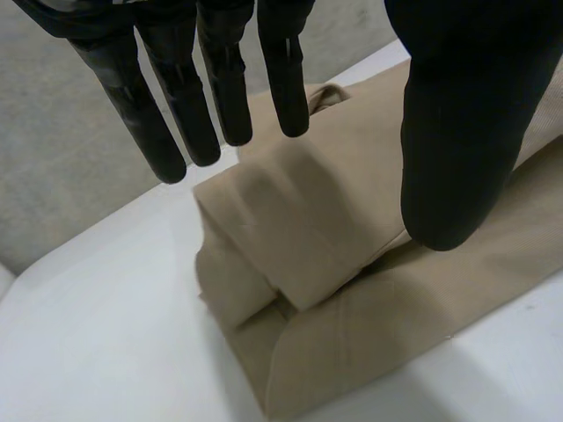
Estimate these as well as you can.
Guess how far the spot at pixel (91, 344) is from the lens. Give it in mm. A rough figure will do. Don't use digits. Two hundred eighty-seven millimetres.
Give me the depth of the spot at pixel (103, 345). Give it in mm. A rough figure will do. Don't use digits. Two hundred seventy-nine millimetres.
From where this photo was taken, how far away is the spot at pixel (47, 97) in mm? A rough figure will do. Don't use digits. Five hundred twenty-five millimetres.
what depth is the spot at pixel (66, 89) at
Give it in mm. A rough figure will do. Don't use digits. Five hundred thirty-one millimetres.
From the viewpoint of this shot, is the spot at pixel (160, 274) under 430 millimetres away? Yes.
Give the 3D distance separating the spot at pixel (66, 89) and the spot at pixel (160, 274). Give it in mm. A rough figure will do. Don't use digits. Three hundred ninety-three millimetres.
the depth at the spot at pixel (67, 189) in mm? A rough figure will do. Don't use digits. Five hundred seventy-three millimetres.
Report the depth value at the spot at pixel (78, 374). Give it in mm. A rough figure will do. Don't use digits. Two hundred sixty-three millimetres.
